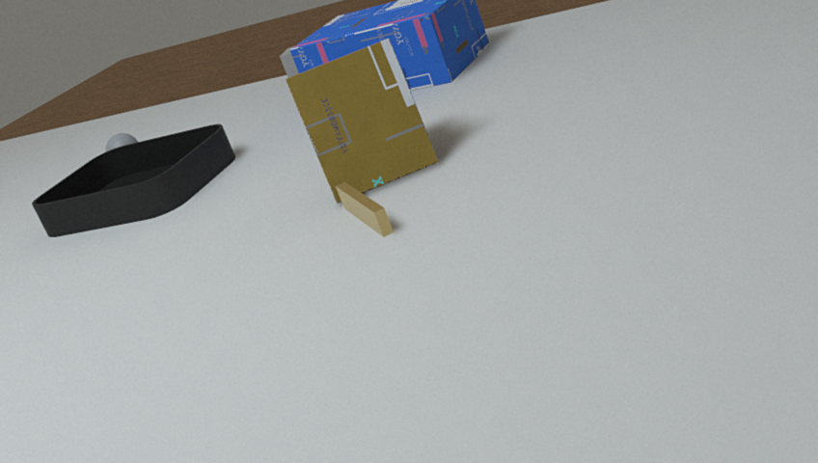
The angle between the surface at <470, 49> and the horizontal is 90°.
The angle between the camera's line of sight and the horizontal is 21°.
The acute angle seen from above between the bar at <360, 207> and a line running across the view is 68°.
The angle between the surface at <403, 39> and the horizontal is 90°.
